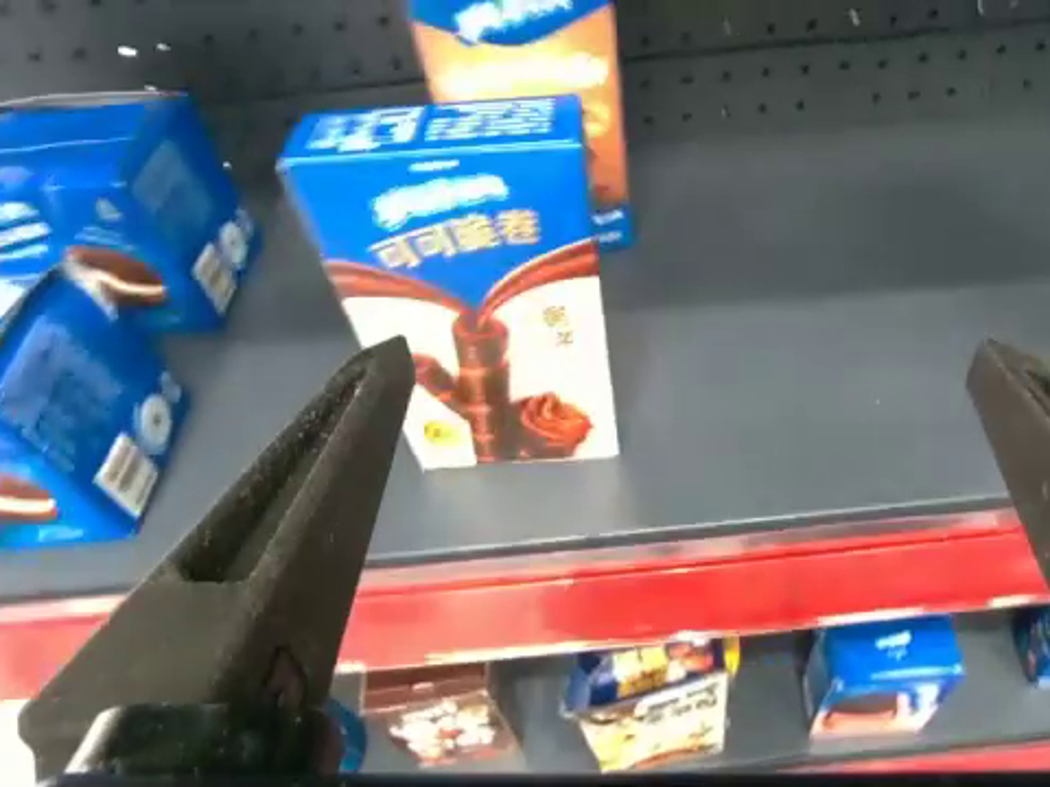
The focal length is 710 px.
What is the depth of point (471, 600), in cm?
25.9
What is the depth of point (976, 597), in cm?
27.0
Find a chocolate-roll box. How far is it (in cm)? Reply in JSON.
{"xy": [438, 189], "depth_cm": 19.3}
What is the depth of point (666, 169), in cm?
40.5
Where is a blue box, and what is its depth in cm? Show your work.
Location: (57, 394)
Edges: (61, 272), (61, 543)
Apparent size = 543 - 272 = 271 px
Real size ~ 10.2 cm
Distance = focal length * real size / apparent size = 710 * 10.2 / 271 = 26.7 cm
